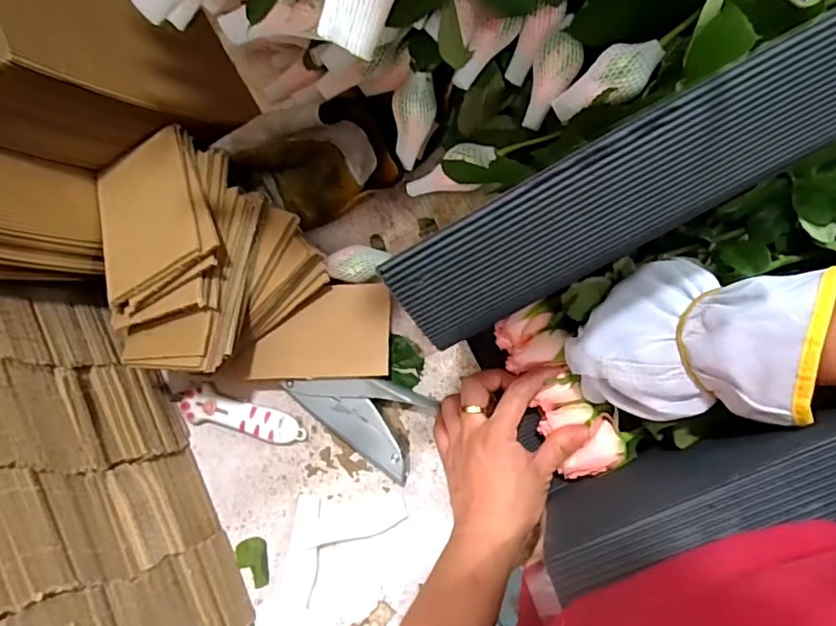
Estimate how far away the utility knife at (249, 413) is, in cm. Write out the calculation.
Edges: (175, 401), (307, 433)
Real span parallel to the image plane ≈ 12.1 cm
Span in pixels = sqrt((307 - 175)^2 + (433 - 401)^2) = 136 px
Focal length ≈ 550 px
Distance = focal length * real span / span in pixels = 550 * 12.1 / 136 = 48.9 cm
